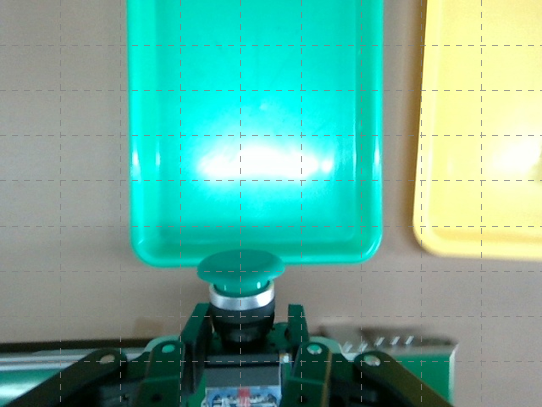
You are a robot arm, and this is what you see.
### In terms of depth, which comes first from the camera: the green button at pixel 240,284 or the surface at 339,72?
the green button at pixel 240,284

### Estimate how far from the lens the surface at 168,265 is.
324 millimeters

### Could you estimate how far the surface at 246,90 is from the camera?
345 millimeters

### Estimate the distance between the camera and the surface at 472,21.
357 millimeters

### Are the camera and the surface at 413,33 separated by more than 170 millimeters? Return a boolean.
true

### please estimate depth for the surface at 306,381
93 millimeters

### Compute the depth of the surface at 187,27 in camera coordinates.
339 millimeters

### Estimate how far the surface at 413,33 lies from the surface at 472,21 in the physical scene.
68 millimeters

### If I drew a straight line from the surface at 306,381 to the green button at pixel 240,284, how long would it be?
50 millimeters

